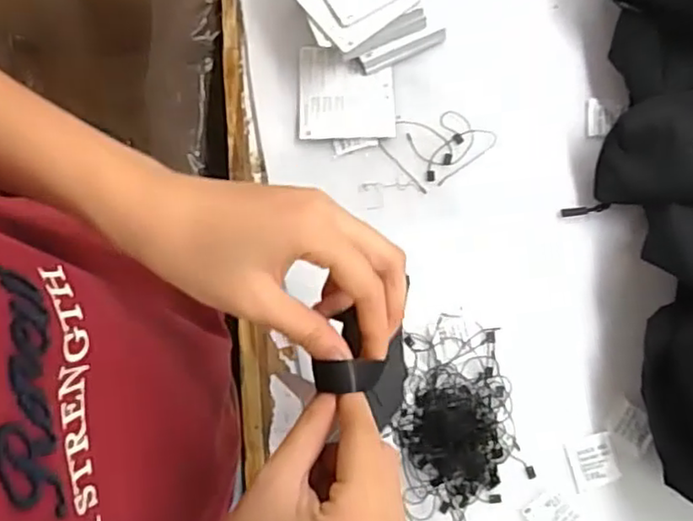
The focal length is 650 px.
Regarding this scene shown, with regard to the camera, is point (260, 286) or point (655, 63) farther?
point (655, 63)

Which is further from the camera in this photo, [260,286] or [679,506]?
[679,506]

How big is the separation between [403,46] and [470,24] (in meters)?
0.078

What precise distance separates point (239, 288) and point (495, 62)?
1.512 feet

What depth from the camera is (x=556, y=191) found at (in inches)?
24.30

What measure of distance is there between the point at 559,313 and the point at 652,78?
24.2cm

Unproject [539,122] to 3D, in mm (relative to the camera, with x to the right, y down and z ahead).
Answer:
(191, -136, 632)

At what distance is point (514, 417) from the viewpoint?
0.568 metres

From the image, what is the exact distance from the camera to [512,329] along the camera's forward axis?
586mm

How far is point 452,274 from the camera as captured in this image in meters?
0.595

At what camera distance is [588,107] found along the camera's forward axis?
0.634 metres

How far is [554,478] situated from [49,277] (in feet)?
1.507

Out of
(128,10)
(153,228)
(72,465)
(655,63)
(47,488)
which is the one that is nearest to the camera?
(47,488)

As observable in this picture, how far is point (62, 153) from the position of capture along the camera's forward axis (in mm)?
287

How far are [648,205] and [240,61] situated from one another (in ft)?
1.349

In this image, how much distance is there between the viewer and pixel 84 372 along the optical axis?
0.263 m

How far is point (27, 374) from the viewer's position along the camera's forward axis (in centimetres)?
23.0

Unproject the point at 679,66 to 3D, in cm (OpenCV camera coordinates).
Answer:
(31.2, -18.1, 59.5)

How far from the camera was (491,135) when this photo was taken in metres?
0.626

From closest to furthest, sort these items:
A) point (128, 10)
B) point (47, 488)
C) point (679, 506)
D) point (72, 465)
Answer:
point (47, 488) → point (72, 465) → point (679, 506) → point (128, 10)

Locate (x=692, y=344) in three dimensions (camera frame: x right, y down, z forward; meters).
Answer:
(0.280, 0.067, 0.510)

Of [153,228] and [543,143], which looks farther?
[543,143]

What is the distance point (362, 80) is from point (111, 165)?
387 mm
